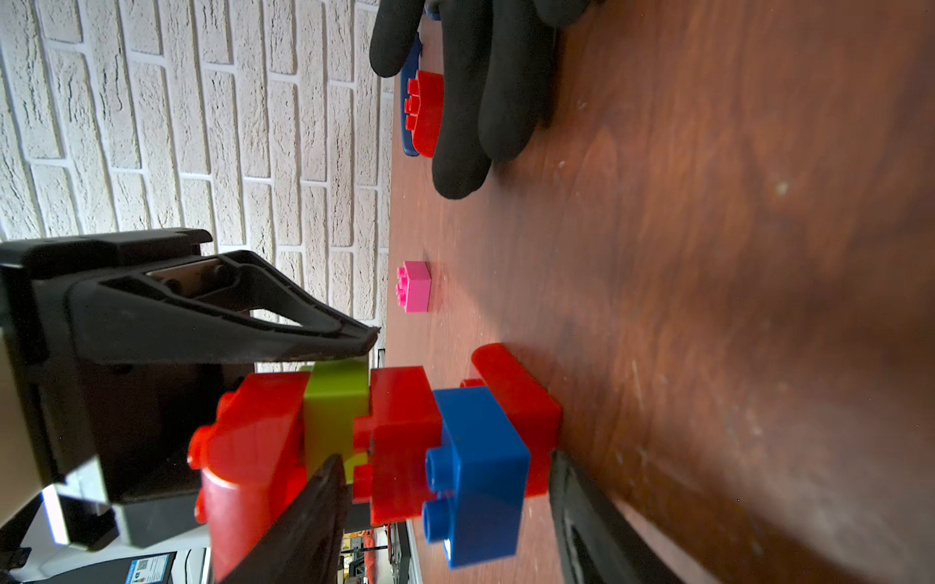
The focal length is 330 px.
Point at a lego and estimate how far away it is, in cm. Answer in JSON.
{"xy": [404, 404], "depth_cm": 10.0}
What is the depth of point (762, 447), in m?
0.051
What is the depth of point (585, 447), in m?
0.092
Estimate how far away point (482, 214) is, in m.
0.162
